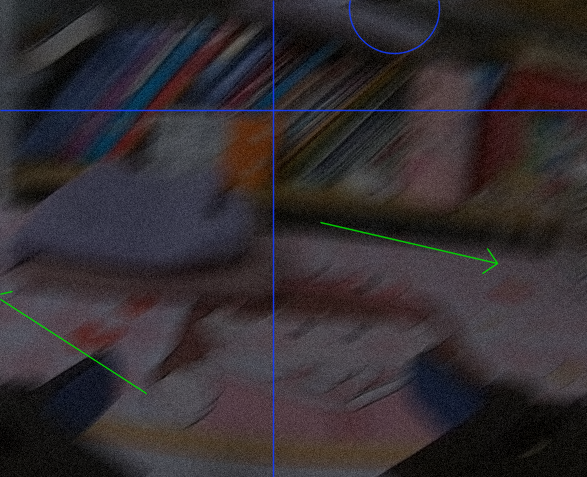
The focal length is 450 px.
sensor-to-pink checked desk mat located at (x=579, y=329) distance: 13.0 in
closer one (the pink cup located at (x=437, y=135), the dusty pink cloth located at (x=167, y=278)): the dusty pink cloth
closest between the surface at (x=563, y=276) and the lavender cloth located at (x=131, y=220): the lavender cloth located at (x=131, y=220)
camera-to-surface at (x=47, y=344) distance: 9.6 in
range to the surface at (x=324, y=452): 7.7 in
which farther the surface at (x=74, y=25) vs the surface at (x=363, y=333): the surface at (x=74, y=25)
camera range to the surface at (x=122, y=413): 7.9 in
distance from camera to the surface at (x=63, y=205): 13.5 in
